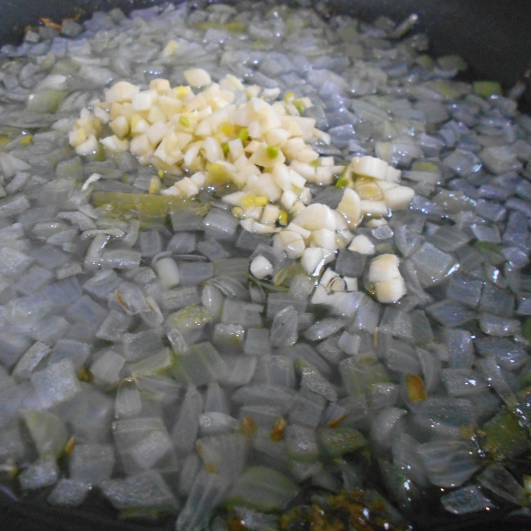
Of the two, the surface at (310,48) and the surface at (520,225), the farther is the surface at (310,48).
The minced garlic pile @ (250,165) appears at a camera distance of 17.1 cm.
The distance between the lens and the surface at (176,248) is 15.9 cm.
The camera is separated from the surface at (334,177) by 17.6 cm.
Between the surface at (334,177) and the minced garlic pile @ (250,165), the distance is 2.2 cm.
